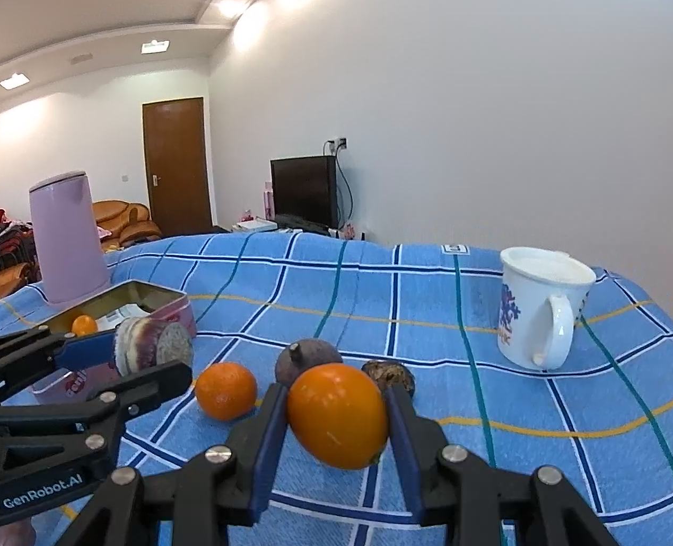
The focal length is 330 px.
From the viewpoint of this shot, is the spot at (263, 100) under 2 m away? Reply YES or NO.
NO.
Can you tell how far the spot at (335, 80) is from the camera? Use m.
1.80 m.
Which one is closer up, the spot at (228, 52) or the spot at (566, 419)?
The spot at (566, 419).
